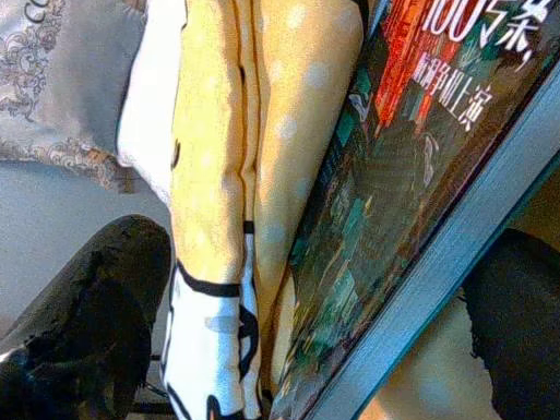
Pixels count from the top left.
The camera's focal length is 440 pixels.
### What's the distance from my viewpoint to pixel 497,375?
Its depth is about 8.1 centimeters.

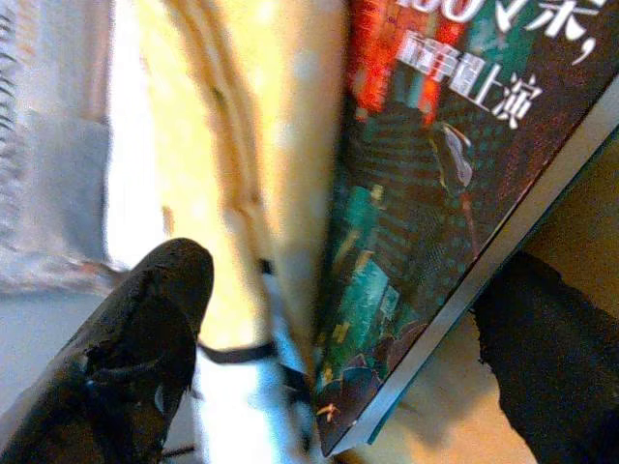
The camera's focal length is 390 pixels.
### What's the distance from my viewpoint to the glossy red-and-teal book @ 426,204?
Its depth is about 9.1 centimeters.

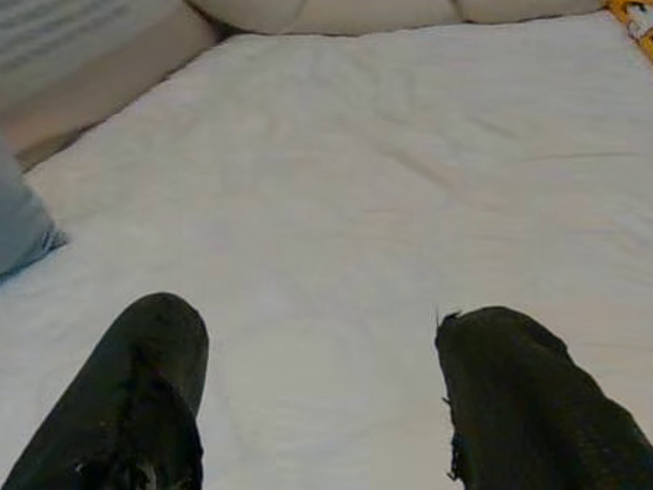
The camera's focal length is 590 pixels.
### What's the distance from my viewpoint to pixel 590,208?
Its depth is about 51.7 centimeters.

